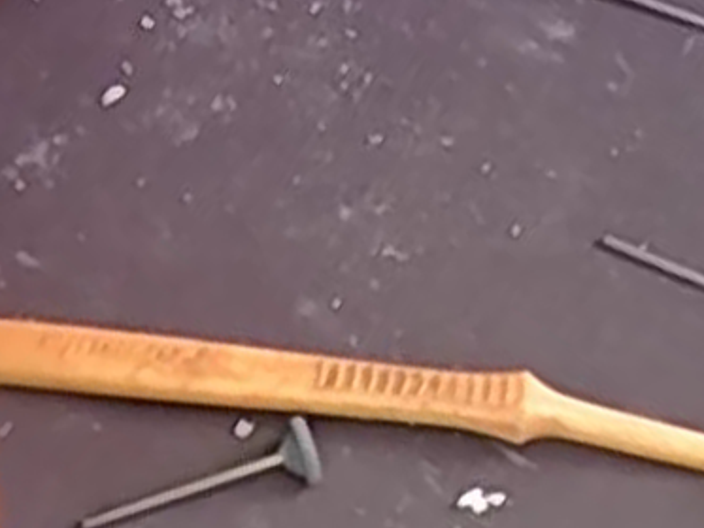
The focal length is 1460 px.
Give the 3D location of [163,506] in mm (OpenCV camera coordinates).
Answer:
(-31, 40, 243)

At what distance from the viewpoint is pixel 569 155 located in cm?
29.7

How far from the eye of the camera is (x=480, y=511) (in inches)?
9.74

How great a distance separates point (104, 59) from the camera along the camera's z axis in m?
0.307

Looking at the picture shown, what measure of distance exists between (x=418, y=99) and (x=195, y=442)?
9.3cm

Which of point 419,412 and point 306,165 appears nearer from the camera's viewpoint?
point 419,412

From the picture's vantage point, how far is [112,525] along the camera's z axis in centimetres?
24.1

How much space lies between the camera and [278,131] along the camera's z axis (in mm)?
298

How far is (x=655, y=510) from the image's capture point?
0.250 meters

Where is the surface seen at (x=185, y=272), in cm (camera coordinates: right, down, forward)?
(-3.1, 0.1, 27.2)

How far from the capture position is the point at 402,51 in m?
0.313

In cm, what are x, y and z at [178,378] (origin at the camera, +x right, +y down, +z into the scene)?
(-2.9, 1.9, 25.0)

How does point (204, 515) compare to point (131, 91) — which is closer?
point (204, 515)

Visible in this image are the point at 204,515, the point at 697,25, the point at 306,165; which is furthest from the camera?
the point at 697,25

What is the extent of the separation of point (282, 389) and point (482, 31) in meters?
0.109

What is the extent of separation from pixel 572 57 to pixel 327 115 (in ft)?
0.187

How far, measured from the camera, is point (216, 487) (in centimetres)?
24.6

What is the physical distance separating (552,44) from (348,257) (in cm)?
7.5

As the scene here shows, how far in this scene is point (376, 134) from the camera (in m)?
0.299

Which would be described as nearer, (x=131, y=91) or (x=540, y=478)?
(x=540, y=478)

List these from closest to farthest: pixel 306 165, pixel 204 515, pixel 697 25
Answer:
pixel 204 515 → pixel 306 165 → pixel 697 25

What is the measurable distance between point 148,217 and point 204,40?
5.1cm

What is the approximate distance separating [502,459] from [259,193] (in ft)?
0.239
